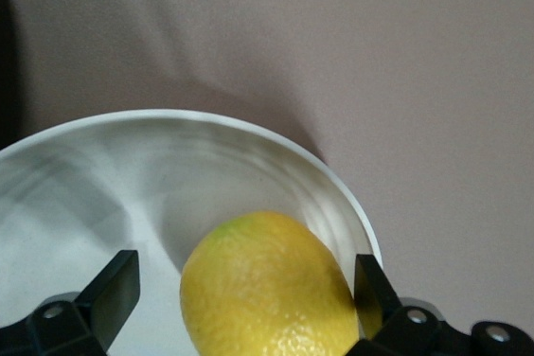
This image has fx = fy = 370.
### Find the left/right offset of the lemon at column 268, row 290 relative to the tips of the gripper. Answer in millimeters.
10 millimeters right.

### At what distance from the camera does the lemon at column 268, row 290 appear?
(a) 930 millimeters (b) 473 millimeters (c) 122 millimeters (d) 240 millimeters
(c) 122 millimeters

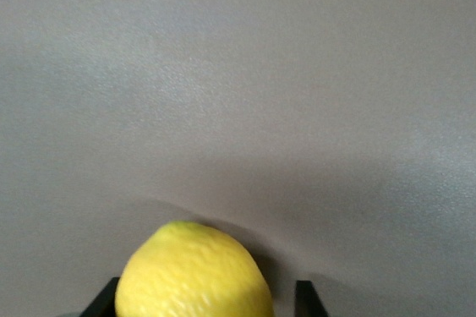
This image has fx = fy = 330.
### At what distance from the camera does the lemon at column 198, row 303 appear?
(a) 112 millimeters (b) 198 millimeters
(a) 112 millimeters

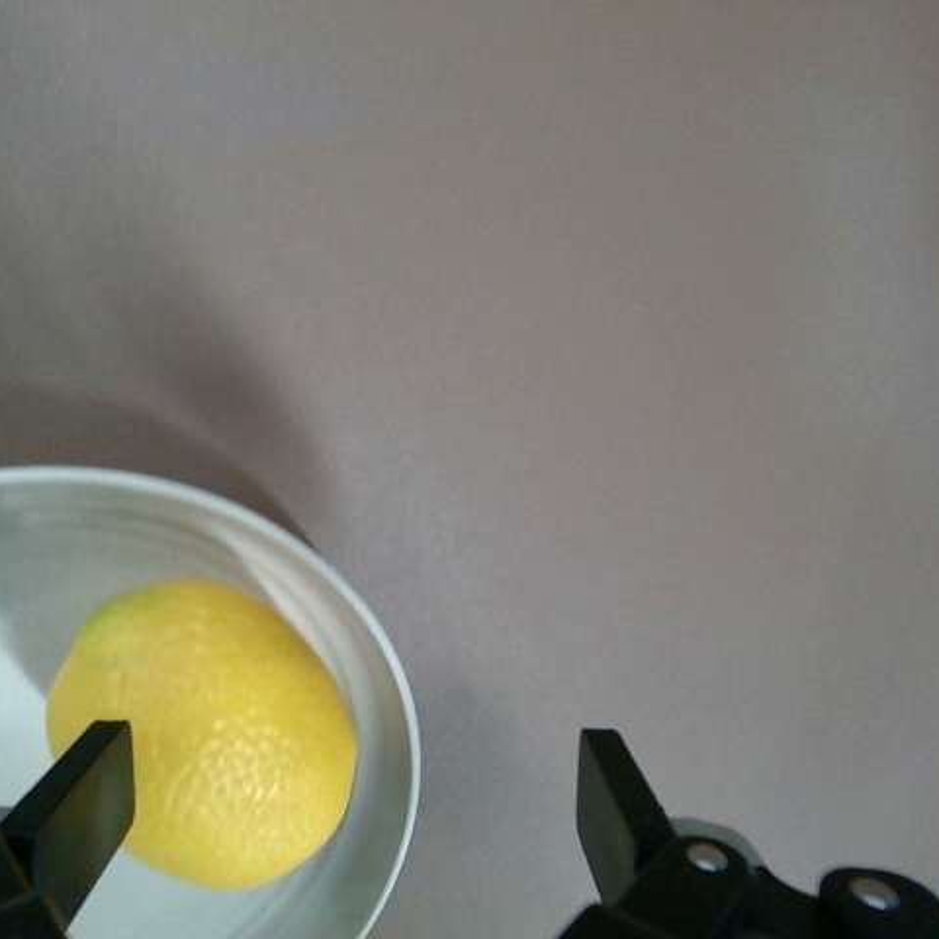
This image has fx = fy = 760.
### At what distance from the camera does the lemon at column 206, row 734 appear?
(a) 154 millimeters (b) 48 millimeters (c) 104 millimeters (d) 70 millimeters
(a) 154 millimeters

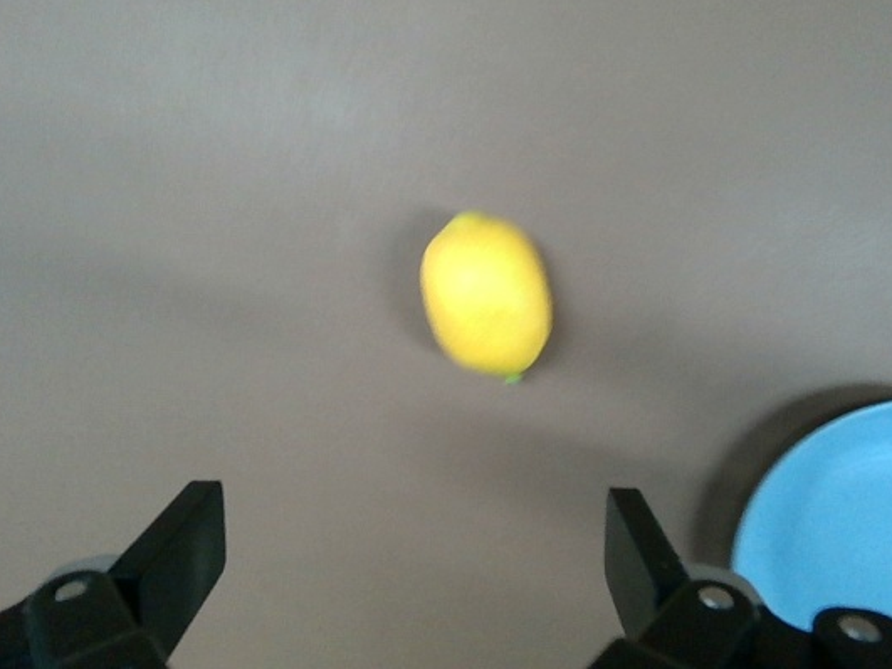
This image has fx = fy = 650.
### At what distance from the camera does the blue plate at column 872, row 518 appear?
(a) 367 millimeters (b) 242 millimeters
(a) 367 millimeters

